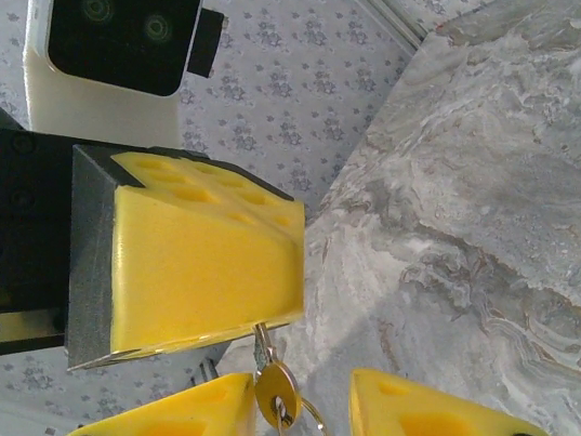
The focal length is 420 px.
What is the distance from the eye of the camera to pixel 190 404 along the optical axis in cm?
7.5

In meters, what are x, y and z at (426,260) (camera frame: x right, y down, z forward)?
(0.142, 0.044, 0.436)

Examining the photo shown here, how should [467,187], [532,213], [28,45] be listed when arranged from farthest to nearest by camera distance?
[467,187]
[532,213]
[28,45]

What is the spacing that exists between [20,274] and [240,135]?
25.33 inches

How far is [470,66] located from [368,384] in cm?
60.5

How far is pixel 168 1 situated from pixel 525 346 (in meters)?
0.310

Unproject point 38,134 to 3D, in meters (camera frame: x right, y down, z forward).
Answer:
(-0.071, -0.023, 0.119)

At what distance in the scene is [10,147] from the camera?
0.378 ft

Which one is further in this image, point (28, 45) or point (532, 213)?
point (532, 213)

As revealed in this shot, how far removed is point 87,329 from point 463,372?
1.016ft

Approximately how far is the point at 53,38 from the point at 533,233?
0.358m

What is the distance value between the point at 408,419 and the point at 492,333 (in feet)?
0.972

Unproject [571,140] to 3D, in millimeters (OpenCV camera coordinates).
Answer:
(249, -69, 369)

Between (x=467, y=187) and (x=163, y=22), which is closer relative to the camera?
(x=163, y=22)

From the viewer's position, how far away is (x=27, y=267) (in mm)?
121

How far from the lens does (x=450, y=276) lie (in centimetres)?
39.5

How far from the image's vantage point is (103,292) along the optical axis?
0.089 meters

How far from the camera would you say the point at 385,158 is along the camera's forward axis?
0.631 meters

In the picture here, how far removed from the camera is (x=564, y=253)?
1.029ft

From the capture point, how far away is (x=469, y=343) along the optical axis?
337mm

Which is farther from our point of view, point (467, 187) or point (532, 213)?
point (467, 187)

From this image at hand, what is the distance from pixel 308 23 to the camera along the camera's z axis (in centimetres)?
76.1

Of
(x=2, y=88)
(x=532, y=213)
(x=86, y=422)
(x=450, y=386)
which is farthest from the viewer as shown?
(x=86, y=422)
